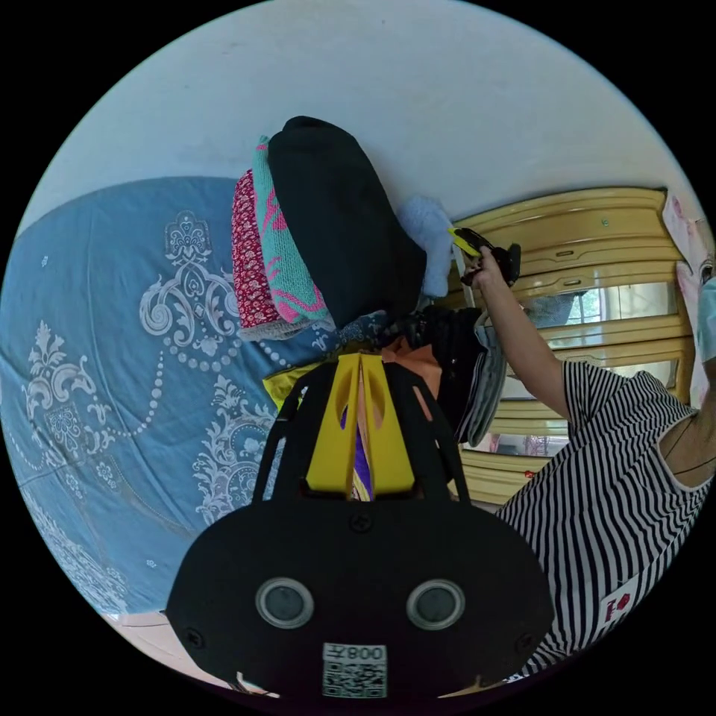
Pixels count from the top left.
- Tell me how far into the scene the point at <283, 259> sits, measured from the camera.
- about 506 millimeters
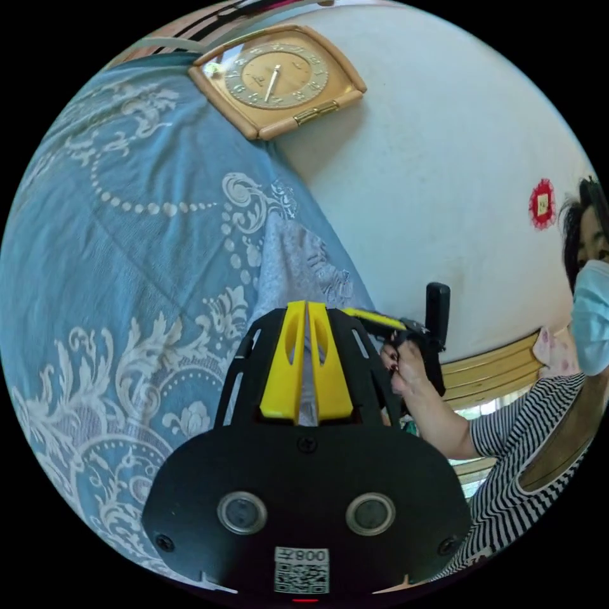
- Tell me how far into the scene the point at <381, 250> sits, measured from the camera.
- about 777 millimeters
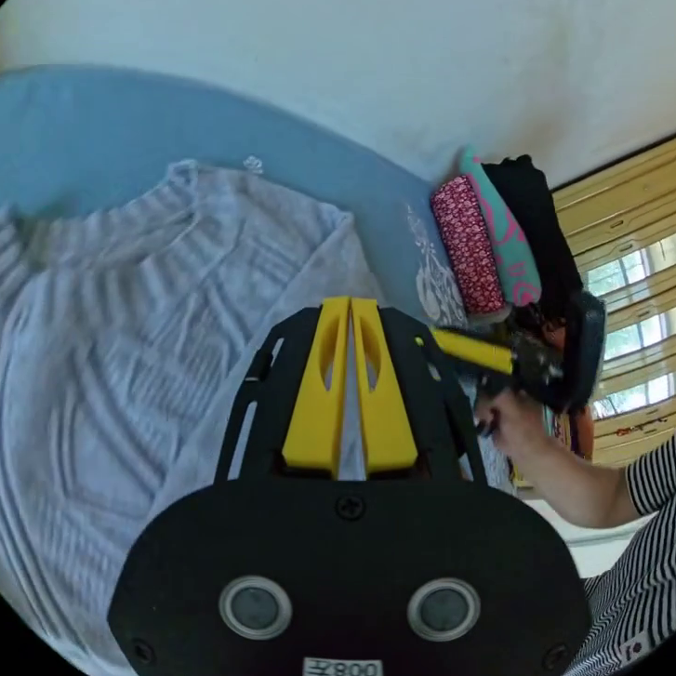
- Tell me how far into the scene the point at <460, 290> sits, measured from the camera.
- about 666 millimeters
